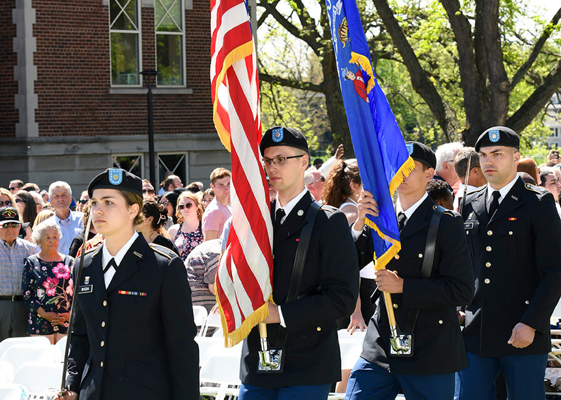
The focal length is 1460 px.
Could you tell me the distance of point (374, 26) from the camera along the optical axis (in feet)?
141

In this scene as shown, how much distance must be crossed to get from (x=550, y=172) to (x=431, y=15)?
19.1 meters

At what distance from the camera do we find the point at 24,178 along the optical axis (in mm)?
33987

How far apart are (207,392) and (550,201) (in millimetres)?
3097

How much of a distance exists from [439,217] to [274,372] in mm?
1593

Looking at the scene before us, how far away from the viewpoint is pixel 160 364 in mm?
6960

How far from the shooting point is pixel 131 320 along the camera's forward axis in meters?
6.92

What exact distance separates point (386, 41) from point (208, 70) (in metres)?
7.80

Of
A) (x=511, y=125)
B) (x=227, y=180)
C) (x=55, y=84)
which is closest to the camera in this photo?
(x=227, y=180)

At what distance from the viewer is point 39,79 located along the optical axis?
3431cm

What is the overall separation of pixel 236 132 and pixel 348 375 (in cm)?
409

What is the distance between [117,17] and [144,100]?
2147 mm

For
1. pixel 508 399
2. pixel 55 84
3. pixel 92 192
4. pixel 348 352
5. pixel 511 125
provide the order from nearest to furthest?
pixel 92 192 → pixel 508 399 → pixel 348 352 → pixel 511 125 → pixel 55 84

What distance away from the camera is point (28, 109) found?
112 ft

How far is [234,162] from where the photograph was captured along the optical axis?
26.5 ft

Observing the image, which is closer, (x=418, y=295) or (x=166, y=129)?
(x=418, y=295)

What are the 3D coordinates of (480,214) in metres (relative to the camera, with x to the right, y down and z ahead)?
(1.34, 0.09, 9.80)

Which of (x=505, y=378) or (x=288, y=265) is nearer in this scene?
(x=288, y=265)

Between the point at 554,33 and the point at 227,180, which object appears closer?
the point at 227,180

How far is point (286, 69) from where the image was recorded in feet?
234

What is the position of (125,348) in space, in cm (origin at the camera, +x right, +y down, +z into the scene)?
(-73, 70, 690)

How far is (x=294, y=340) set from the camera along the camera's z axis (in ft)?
24.5

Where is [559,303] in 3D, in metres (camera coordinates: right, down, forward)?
(2.56, 0.95, 13.42)
